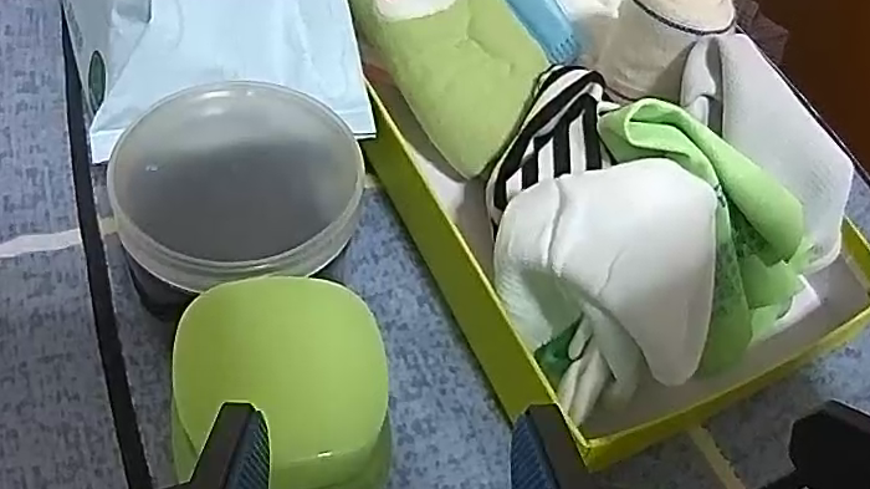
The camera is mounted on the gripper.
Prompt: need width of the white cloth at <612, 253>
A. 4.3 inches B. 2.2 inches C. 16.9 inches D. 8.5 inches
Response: B. 2.2 inches

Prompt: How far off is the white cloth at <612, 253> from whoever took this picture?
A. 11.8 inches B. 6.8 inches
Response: B. 6.8 inches

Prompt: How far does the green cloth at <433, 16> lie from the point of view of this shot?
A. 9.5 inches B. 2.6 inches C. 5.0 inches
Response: A. 9.5 inches

